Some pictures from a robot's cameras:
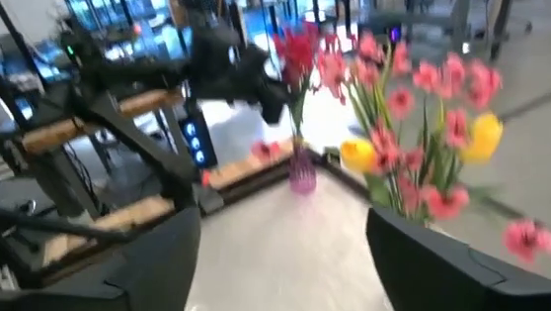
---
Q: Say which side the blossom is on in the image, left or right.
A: right
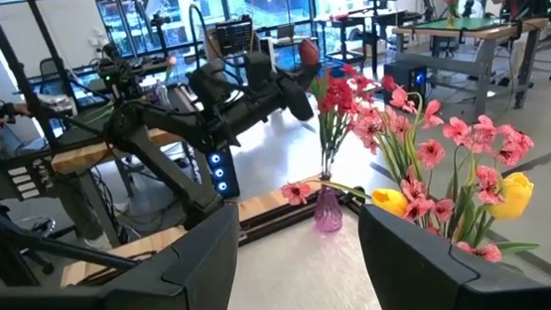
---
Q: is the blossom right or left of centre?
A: right
